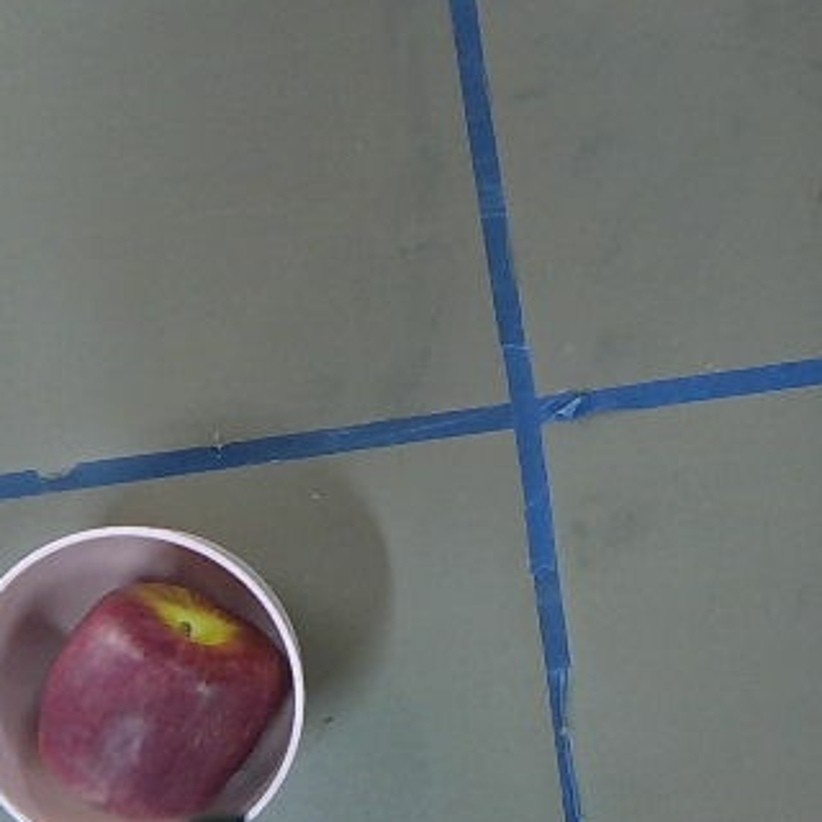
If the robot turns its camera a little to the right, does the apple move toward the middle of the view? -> No.
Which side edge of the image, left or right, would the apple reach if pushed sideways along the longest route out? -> Right.
